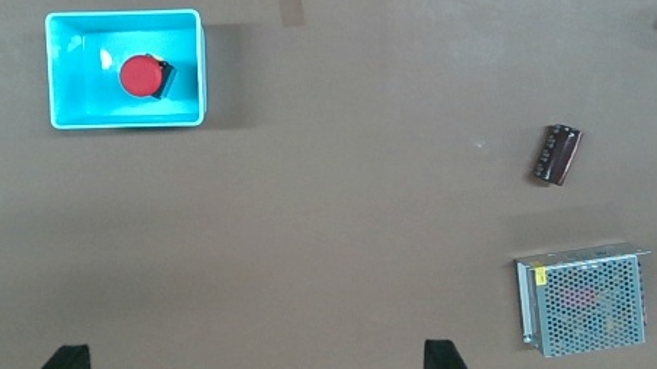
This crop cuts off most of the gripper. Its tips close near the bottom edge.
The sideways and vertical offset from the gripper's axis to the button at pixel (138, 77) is 135 mm to the left and 91 mm up.
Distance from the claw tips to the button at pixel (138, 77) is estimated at 396 mm.
